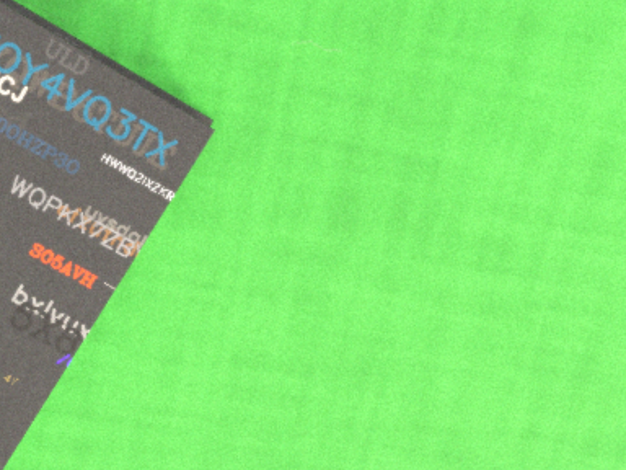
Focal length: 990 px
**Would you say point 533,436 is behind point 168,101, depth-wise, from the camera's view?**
Yes

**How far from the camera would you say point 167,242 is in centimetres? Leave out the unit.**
22.4

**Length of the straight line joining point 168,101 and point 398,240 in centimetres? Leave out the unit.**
6.2

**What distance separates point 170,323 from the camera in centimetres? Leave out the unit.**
23.1

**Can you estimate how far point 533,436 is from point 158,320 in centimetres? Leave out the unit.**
9.6

